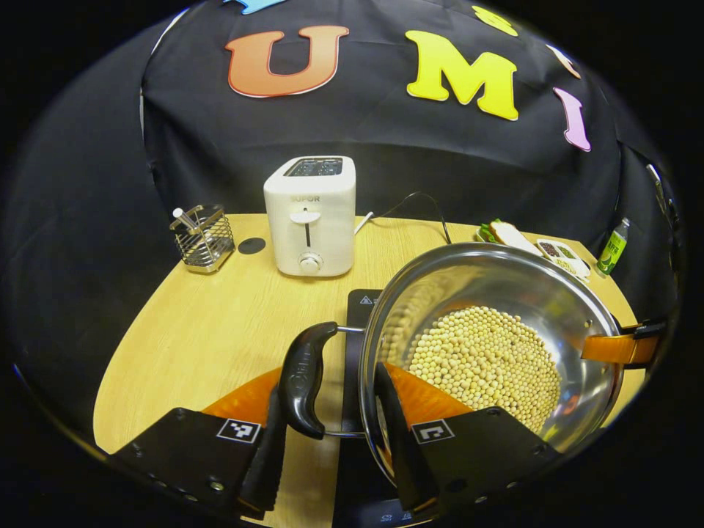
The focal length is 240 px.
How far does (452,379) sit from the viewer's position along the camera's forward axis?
0.511ft

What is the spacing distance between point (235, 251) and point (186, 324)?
0.179m

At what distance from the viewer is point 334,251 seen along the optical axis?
0.311 m

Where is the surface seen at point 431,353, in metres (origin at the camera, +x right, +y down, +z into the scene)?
(0.068, 0.085, 0.175)

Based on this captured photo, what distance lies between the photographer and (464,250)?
0.189 metres

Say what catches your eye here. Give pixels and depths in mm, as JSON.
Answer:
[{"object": "black side handle", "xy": [305, 378], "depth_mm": 103}, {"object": "pot", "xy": [499, 293], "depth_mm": 206}]

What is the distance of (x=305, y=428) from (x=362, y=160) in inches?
21.84

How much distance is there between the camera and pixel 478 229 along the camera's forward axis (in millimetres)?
474

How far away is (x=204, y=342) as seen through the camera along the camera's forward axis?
224 mm

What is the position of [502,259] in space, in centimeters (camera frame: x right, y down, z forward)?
(14.4, -0.5, 19.0)

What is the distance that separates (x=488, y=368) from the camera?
0.514 ft

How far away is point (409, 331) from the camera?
18.1 centimetres

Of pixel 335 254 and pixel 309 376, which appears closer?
pixel 309 376

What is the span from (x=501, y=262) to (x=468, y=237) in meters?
0.315

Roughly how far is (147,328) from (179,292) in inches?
3.40

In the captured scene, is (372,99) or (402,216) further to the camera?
(402,216)

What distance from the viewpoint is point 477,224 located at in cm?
61.8
